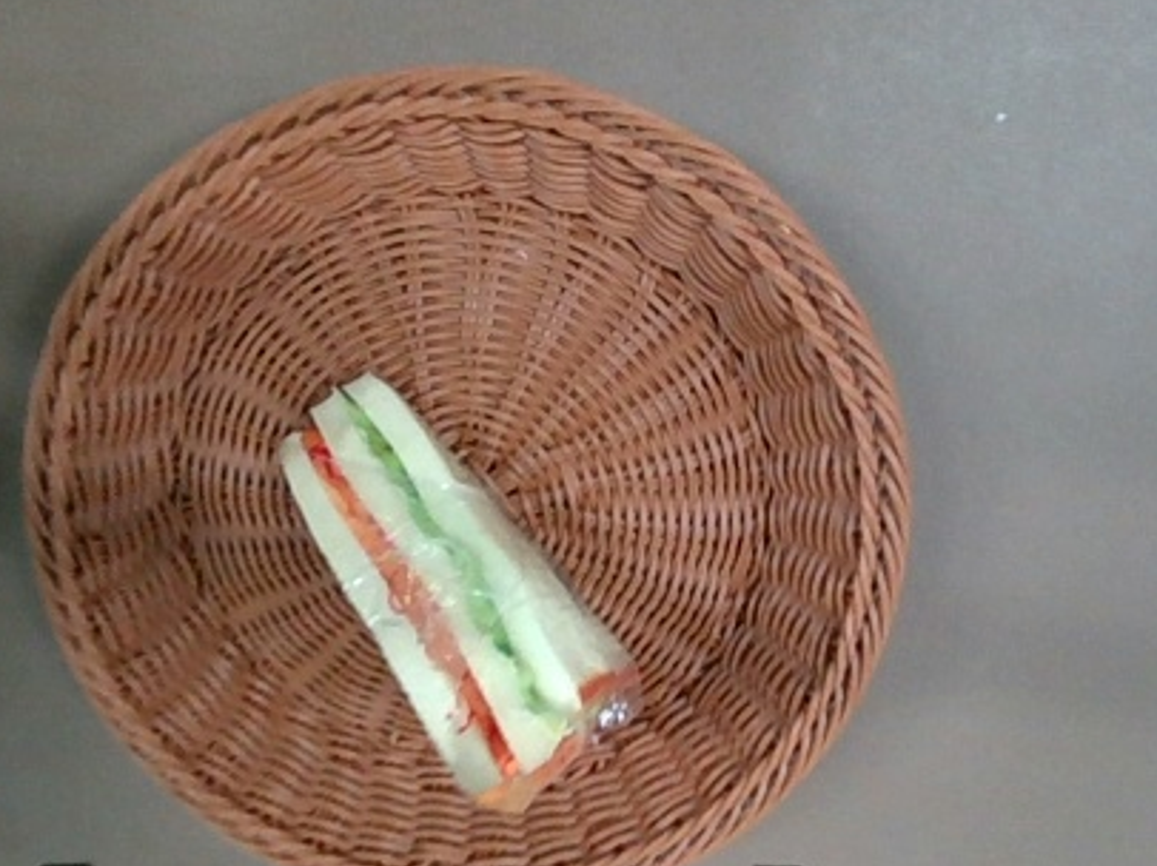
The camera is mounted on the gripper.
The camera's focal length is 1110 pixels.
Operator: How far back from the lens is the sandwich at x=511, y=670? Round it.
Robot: 32 centimetres
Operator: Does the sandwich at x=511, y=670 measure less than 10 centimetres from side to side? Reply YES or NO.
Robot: YES
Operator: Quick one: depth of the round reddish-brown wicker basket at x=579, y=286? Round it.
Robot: 38 centimetres
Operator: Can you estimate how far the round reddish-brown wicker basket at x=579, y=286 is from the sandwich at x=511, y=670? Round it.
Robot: 14 centimetres
